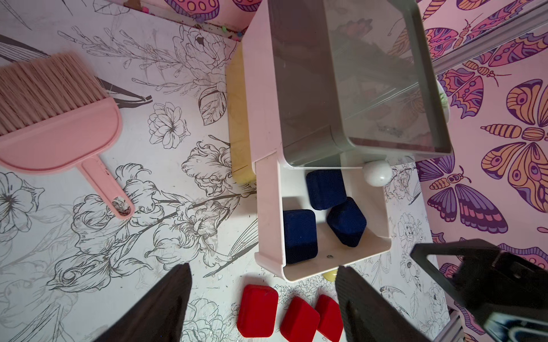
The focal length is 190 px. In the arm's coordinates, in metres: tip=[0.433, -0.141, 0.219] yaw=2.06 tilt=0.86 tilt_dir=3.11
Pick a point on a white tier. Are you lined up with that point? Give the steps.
White tier: pixel (374, 207)
Where the gripper would land, going straight down: (191, 240)
Error right in the picture ~ 0.241 m
Error up in the picture ~ 0.042 m
Picture right, in the arm's axes = (cos(yaw), sin(yaw)) = (cos(2.06), sin(2.06)) = (-0.470, 0.883)
Picture up, in the arm's axes = (-sin(yaw), cos(yaw)) = (-0.883, -0.470)
Move = error right * picture right + error up * picture up = 0.241 * (-0.470, 0.883) + 0.042 * (-0.883, -0.470) = (-0.150, 0.193) m
Target = tip + move = (0.433, -0.141) + (-0.150, 0.193) = (0.283, 0.052) m
Length of the move = sqrt((-0.150)**2 + 0.193**2) = 0.244 m
Lined up (within 0.02 m)? 0.244 >= 0.02, so no
